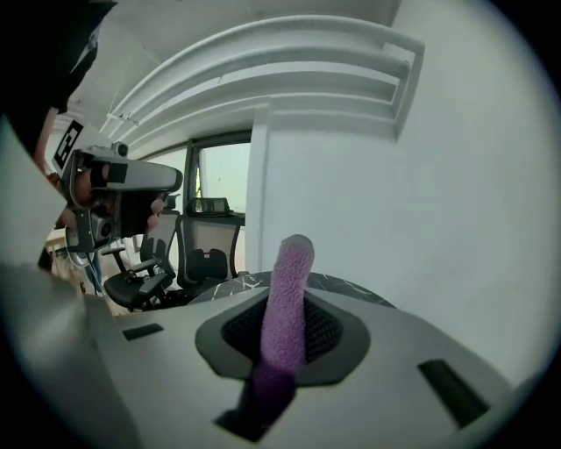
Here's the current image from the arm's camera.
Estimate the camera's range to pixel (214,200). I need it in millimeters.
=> Along the camera's viewing axis, pixel (214,200) is 1003 mm out.
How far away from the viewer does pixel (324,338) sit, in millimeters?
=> Looking through the camera, pixel (324,338) is about 63 mm away.
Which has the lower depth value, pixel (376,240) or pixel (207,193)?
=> When pixel (376,240) and pixel (207,193) are compared by distance to the camera, the closer is pixel (376,240).
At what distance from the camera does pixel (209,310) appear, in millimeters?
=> The distance between the lens and pixel (209,310) is 61 mm.
